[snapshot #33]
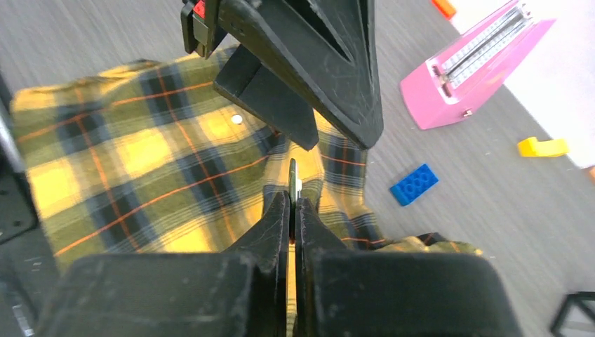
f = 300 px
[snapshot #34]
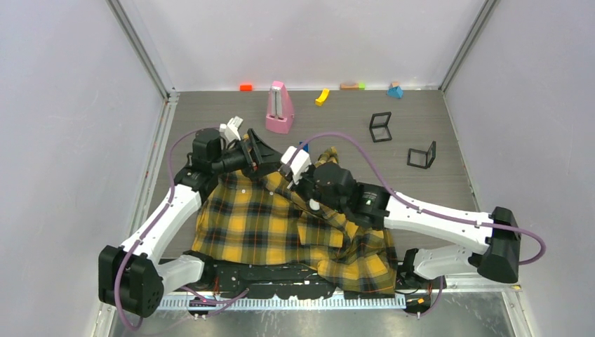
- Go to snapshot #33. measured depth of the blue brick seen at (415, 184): 0.43 m
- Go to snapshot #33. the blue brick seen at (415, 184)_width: 0.03 m
